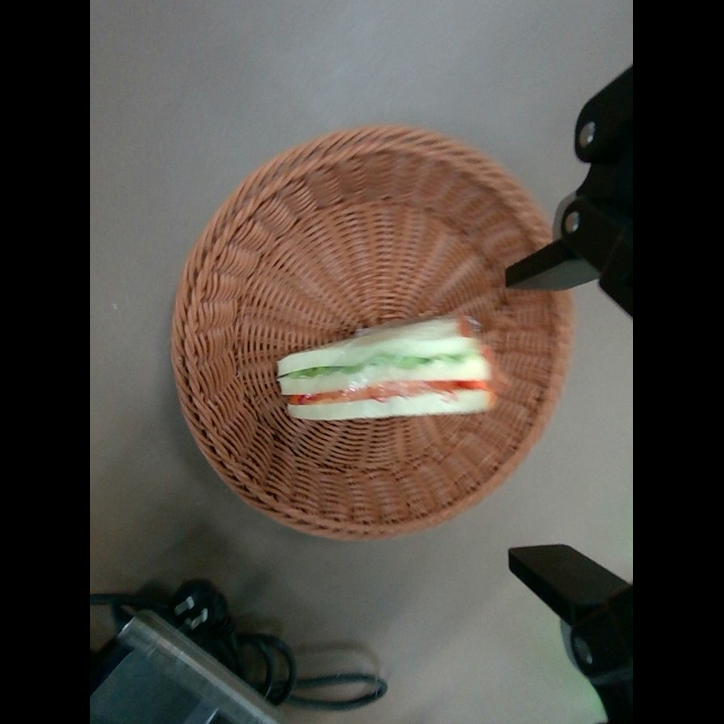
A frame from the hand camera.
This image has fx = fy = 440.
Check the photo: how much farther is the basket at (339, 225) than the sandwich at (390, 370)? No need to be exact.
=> about 0.05 meters
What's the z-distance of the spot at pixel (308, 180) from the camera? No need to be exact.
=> about 0.28 meters
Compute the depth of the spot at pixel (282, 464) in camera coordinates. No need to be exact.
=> about 0.34 meters
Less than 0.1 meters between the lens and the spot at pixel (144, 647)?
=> no
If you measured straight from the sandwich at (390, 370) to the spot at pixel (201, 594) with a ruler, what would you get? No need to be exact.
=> about 0.24 meters
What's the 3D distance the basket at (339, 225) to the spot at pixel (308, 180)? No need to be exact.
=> about 0.05 meters
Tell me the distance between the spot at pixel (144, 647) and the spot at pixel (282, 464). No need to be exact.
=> about 0.14 meters
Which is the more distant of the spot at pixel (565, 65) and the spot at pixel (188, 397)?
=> the spot at pixel (565, 65)
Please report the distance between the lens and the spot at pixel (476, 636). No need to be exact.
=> about 0.46 meters
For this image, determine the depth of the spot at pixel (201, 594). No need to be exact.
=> about 0.35 meters
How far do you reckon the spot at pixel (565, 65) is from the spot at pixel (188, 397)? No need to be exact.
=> about 0.39 meters
